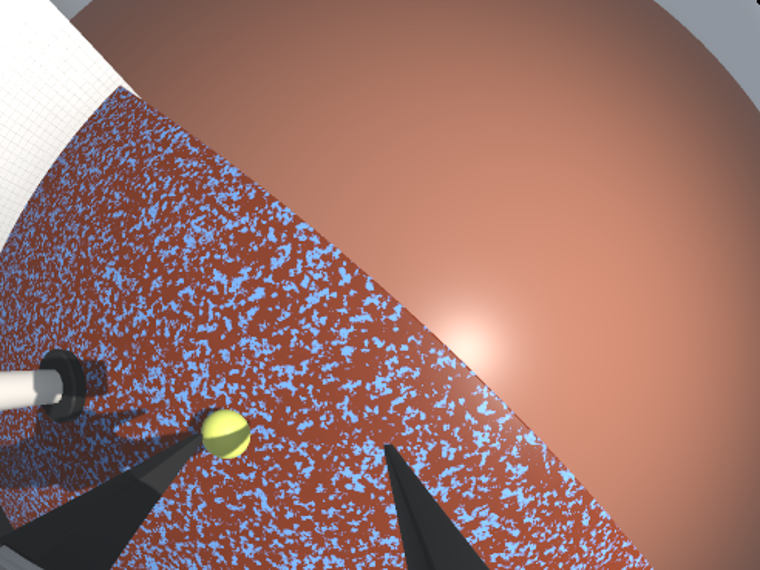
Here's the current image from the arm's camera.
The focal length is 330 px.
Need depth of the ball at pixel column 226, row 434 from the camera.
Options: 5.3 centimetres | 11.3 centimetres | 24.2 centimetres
24.2 centimetres
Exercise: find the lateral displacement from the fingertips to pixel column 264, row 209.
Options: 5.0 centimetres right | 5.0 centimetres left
5.0 centimetres left
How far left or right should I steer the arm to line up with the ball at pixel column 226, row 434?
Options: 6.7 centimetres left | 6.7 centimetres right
6.7 centimetres left
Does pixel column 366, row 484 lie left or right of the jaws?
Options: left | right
right
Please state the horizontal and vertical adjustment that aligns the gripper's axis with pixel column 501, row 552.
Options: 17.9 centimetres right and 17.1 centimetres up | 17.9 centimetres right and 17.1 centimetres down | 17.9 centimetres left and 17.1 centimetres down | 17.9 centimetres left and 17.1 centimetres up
17.9 centimetres right and 17.1 centimetres down
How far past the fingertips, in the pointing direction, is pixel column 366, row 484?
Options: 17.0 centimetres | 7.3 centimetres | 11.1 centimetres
11.1 centimetres
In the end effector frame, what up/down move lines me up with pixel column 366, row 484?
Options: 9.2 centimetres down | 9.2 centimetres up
9.2 centimetres down
